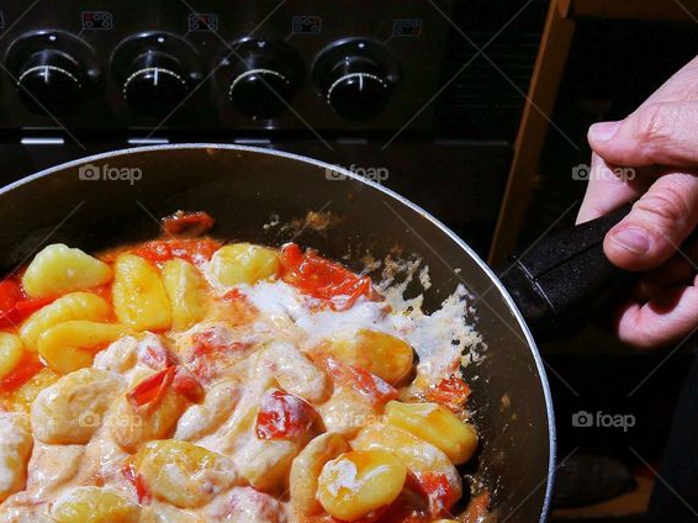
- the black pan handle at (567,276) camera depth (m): 0.520
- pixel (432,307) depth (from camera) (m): 0.596
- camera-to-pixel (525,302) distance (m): 0.521
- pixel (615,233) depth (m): 0.515
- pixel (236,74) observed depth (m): 0.663
